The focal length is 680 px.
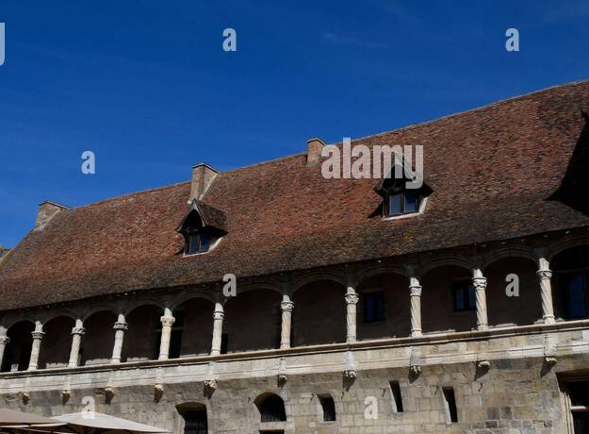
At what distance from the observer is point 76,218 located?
105 feet

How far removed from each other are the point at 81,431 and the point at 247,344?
6504 millimetres

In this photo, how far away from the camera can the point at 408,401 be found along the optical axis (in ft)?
57.9

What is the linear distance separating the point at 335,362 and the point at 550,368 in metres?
6.01

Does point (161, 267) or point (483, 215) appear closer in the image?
point (483, 215)

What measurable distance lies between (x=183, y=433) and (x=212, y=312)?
387 cm

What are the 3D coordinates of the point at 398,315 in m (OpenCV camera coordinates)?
(3.00, 2.84, 19.42)

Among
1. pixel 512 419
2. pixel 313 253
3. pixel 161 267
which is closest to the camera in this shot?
pixel 512 419

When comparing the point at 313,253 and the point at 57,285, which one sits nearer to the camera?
the point at 313,253

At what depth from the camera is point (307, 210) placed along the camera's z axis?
2294 cm

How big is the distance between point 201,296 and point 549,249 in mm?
10903

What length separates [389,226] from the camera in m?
19.7

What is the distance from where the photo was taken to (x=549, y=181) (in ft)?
58.5

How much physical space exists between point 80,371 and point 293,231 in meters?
8.80

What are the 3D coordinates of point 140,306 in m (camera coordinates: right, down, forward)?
(-5.07, 2.99, 23.65)

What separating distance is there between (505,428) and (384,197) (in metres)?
7.83

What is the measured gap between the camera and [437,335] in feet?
57.7

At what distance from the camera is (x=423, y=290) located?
63.2 feet

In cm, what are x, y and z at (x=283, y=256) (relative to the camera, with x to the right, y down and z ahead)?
(-30, 119, 2083)

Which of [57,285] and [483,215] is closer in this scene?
[483,215]

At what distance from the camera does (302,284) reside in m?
20.1

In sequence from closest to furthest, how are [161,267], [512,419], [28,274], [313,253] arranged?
[512,419] → [313,253] → [161,267] → [28,274]

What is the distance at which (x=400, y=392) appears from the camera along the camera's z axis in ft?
59.0
